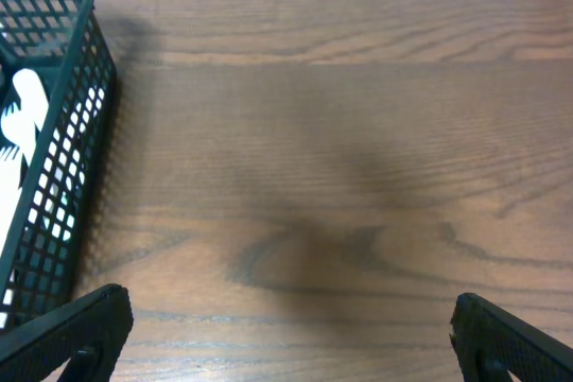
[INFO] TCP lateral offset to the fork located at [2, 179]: 24.5cm left
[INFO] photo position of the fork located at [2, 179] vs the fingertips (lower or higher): higher
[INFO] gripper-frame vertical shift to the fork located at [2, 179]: 4.2cm down
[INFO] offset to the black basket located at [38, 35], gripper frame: 23.7cm left / 7.0cm up / 27.8cm forward
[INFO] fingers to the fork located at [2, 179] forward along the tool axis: 19.3cm
